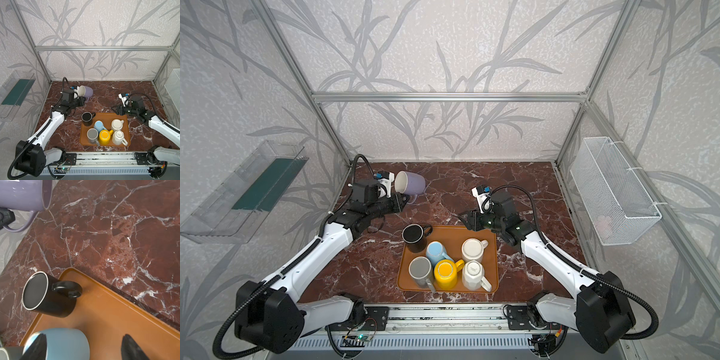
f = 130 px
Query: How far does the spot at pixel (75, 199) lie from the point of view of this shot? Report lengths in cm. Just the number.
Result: 51.5
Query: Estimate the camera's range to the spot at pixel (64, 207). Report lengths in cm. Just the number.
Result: 53.5
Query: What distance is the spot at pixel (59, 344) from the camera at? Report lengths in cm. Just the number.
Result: 22.6
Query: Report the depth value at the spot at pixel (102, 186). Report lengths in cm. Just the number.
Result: 45.9
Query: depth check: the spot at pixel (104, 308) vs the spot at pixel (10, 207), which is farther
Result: spot at pixel (104, 308)
